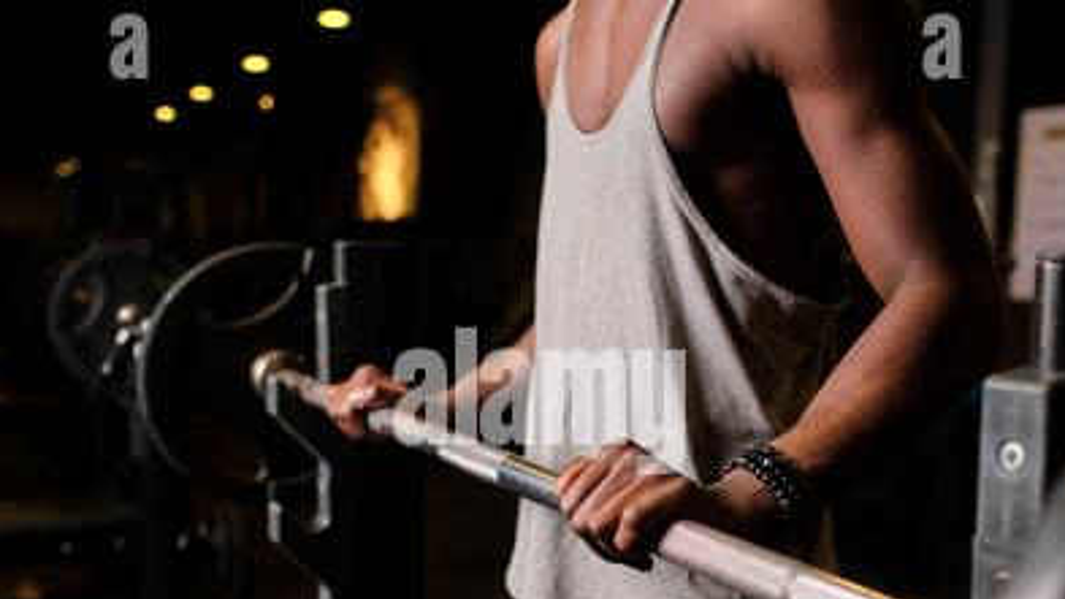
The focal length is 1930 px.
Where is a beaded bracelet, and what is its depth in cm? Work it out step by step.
Pixel: (779, 483)
Edge pixels: (749, 443), (808, 540)
Apparent size = √((808 − 749)² + (540 − 443)²) = 114 px
True size ≈ 13.8 cm
Depth = focal length × true size ÷ apparent size = 1930 × 13.8 ÷ 114 = 233.6 cm
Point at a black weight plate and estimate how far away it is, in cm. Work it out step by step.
Pixel: (223, 361)
Edge pixels: (199, 481), (250, 245)
Apparent size = √((250 − 199)² + (481 − 245)²) = 241 px
True size ≈ 46.3 cm
Depth = focal length × true size ÷ apparent size = 1930 × 46.3 ÷ 241 = 370.8 cm
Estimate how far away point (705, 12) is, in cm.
253.0
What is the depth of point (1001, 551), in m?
1.945
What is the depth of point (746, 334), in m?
2.605
